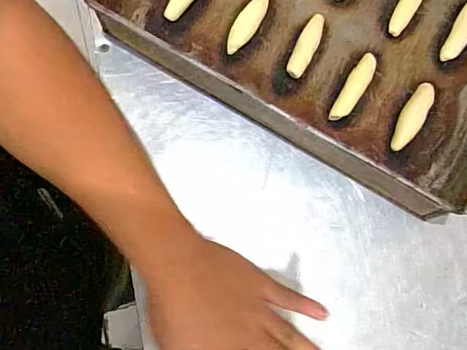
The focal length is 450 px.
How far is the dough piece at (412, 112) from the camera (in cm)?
41.7
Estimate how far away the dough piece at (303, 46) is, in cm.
42.7
